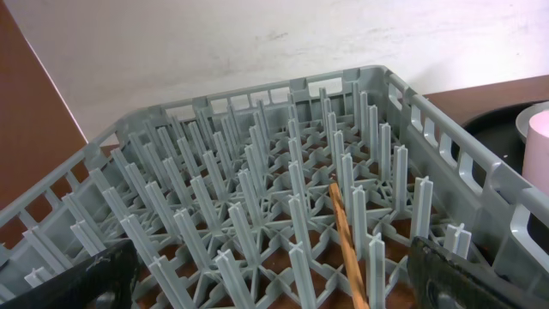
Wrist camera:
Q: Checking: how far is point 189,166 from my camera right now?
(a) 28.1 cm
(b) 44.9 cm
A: b
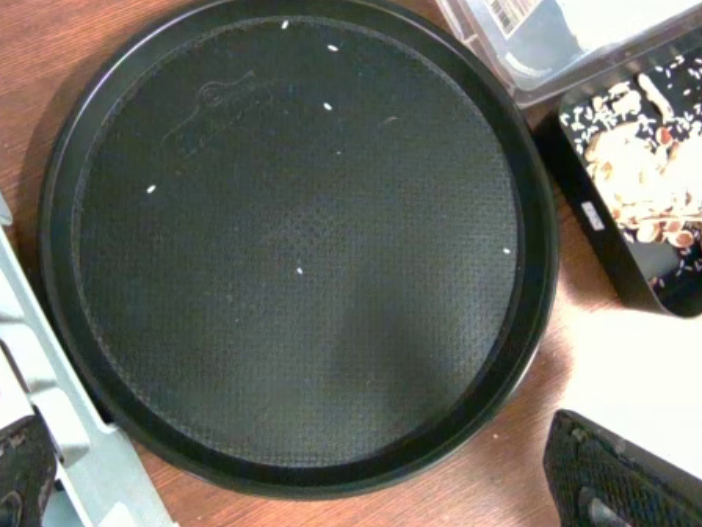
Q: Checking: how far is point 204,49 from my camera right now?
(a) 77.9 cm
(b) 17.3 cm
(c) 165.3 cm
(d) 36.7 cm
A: d
